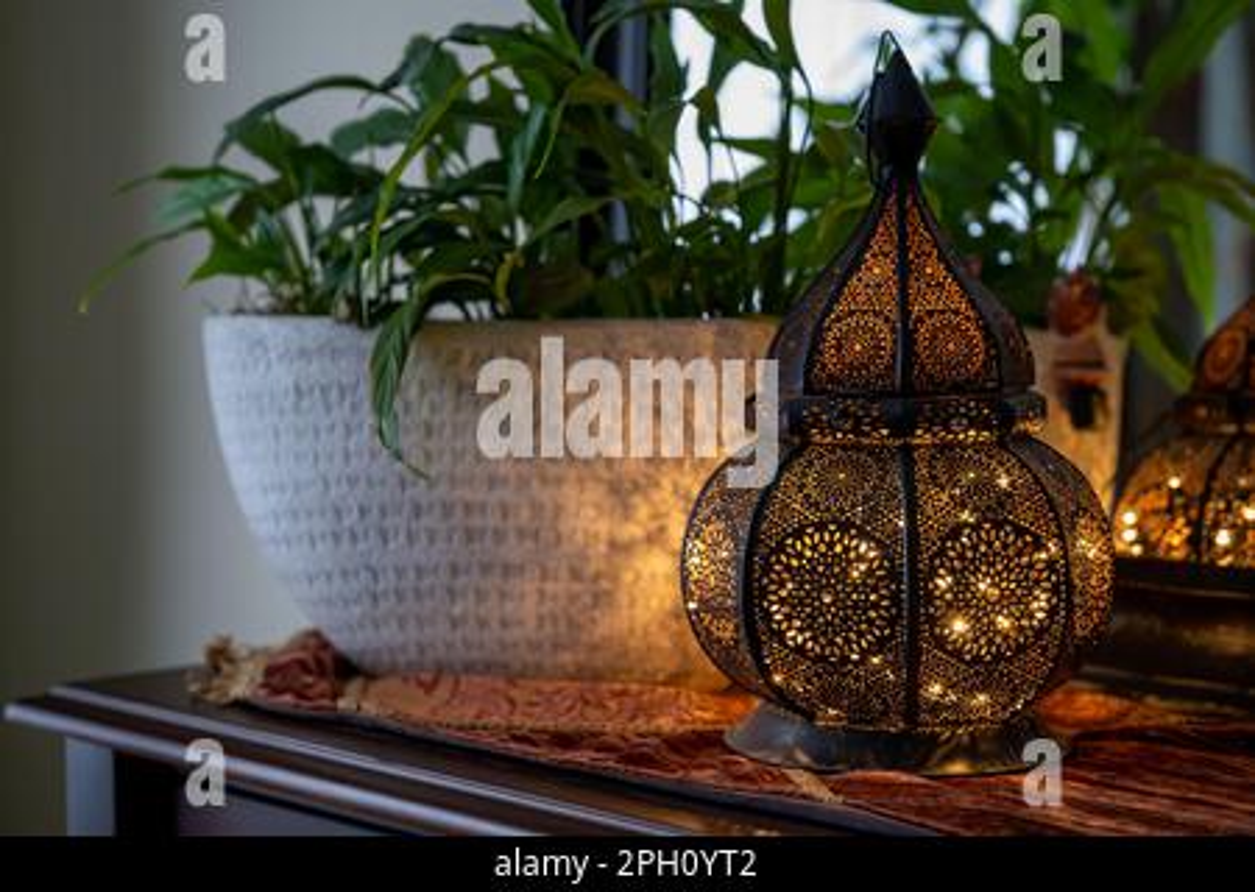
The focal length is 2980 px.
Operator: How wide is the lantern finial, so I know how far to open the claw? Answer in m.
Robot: In reality, the lantern finial is 0.03 metres wide.
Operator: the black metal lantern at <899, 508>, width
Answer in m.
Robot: The real width of the black metal lantern at <899, 508> is roughly 0.19 metres.
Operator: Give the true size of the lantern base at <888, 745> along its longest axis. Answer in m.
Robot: The longest side of the lantern base at <888, 745> is approximately 0.16 metres.
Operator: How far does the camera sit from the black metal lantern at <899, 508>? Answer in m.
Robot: The camera sees the black metal lantern at <899, 508> at a depth of 1.36 metres.
